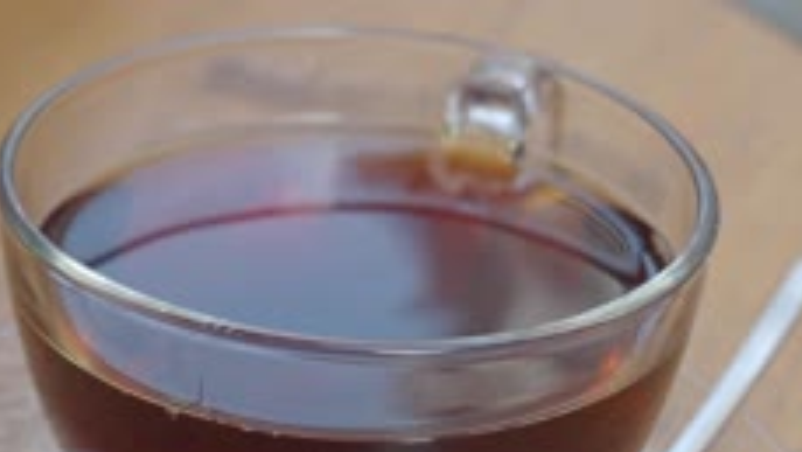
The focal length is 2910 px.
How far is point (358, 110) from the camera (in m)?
0.435
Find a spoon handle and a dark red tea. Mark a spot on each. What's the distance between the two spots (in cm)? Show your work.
Spoon handle: at (716, 411), depth: about 43.0 cm
Dark red tea: at (362, 285), depth: about 39.2 cm
Gap in the image plane: about 5.5 cm
Depth gap = 43.0 - 39.2 = 3.8 cm
Distance = sqrt(gap in the image plane^2 + depth gap^2) = sqrt(5.5^2 + 3.8^2) = 6.7 cm
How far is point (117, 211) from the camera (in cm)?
40.4
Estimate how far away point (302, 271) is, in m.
0.395
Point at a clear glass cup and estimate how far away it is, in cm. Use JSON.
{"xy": [313, 422], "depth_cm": 35.1}
